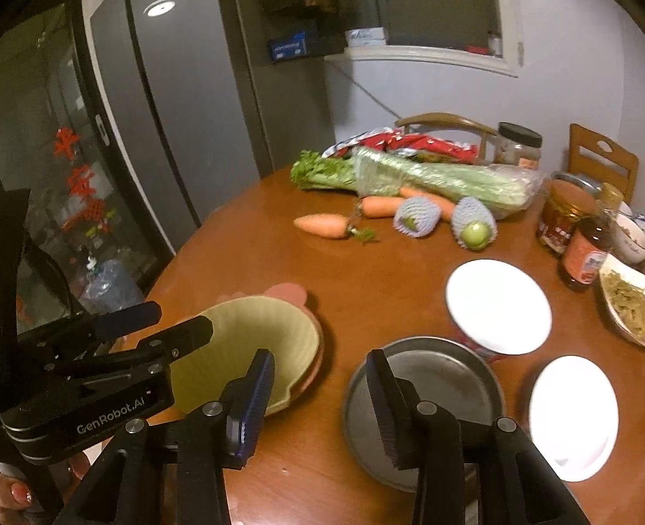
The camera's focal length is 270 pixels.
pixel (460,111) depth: 102.5 centimetres.
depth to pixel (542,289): 26.7 centimetres.
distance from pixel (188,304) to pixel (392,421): 32.1 centimetres.
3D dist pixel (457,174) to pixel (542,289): 20.3 centimetres.
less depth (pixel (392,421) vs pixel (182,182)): Pixel (392,421).
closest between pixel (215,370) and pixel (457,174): Pixel (215,370).
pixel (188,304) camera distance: 32.3 centimetres.
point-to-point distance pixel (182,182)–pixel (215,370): 114.0 centimetres.
